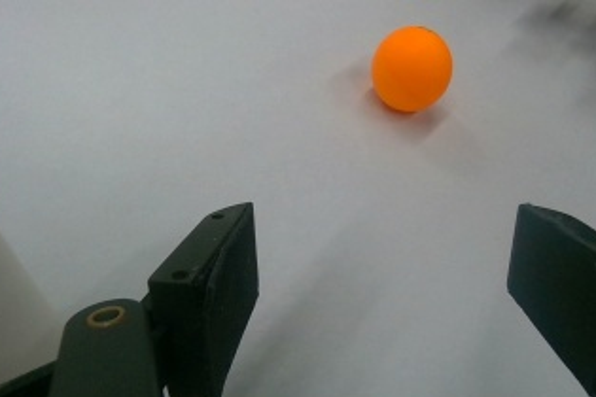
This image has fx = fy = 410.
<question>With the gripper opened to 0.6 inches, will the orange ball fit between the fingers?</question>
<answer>No.</answer>
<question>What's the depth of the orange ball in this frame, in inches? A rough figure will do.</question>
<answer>7 inches.</answer>
